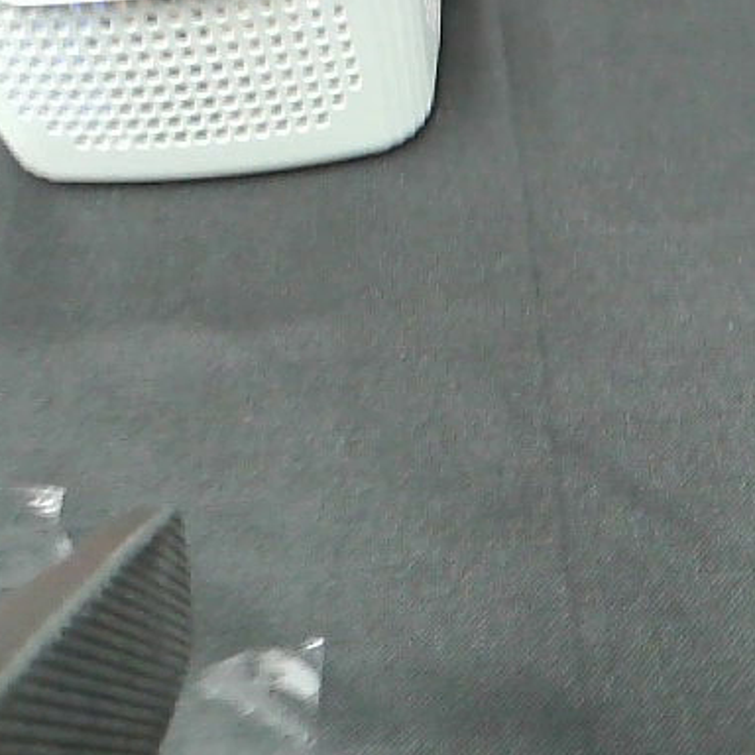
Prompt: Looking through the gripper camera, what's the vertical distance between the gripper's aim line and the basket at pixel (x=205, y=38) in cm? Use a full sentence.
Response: The up/down move of the end effector in its own frame that lines it up with the basket at pixel (x=205, y=38) is 4.3 centimeters up.

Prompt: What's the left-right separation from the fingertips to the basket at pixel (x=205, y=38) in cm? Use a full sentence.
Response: Measured sideways from the fingers, the position of the basket at pixel (x=205, y=38) is 9.4 centimeters left.

